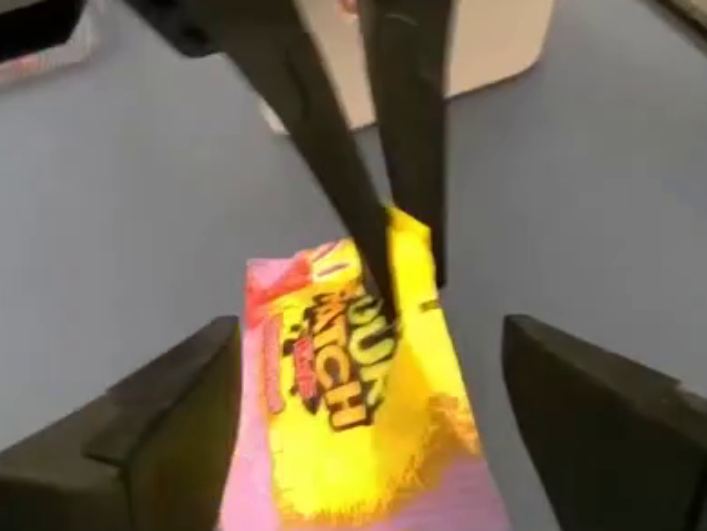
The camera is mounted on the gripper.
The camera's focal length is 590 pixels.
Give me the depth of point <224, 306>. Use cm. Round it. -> ~20 centimetres
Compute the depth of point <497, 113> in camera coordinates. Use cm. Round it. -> ~24 centimetres
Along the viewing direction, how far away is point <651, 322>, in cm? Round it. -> ~18 centimetres
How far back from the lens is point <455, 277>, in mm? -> ~193 millimetres
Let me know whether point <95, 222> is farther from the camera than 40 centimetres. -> nope
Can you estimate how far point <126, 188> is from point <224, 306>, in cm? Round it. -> ~8 centimetres
